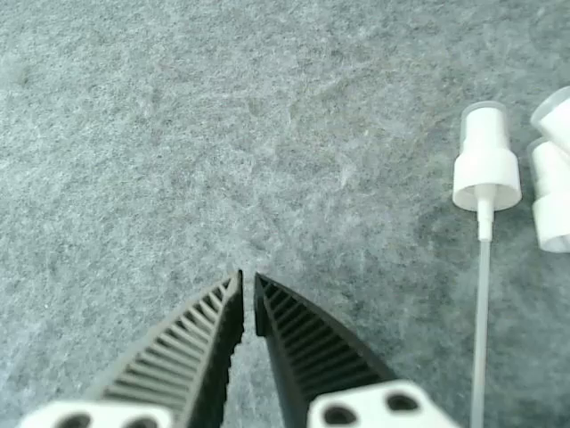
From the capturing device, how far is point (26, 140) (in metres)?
0.245

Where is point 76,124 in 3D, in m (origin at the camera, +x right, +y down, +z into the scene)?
(-0.124, -0.055, 0.240)

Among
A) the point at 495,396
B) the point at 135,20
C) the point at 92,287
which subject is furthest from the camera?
the point at 135,20

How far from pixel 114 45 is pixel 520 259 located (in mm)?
258

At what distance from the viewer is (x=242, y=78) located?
0.221m

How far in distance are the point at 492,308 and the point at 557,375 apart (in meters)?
0.028

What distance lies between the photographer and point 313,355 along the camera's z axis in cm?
9.3

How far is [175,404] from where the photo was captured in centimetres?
7.7

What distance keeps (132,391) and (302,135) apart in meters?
0.144

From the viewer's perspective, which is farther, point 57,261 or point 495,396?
point 57,261

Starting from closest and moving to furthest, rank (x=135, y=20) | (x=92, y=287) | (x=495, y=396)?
(x=495, y=396)
(x=92, y=287)
(x=135, y=20)

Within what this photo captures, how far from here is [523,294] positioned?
14.7 cm

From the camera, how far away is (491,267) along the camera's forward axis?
0.153 m

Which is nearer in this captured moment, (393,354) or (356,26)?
(393,354)

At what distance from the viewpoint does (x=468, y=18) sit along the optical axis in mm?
201

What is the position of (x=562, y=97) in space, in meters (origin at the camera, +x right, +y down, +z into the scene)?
(0.119, -0.051, 0.172)

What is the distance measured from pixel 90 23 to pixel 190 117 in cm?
12.7

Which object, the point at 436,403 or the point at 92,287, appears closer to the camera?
the point at 436,403

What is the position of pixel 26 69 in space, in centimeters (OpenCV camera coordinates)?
(-17.6, -10.0, 27.4)

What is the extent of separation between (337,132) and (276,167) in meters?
0.034

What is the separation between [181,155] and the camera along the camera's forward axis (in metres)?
0.210

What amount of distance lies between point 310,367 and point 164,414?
0.033 m

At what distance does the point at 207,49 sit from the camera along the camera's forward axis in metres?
0.237
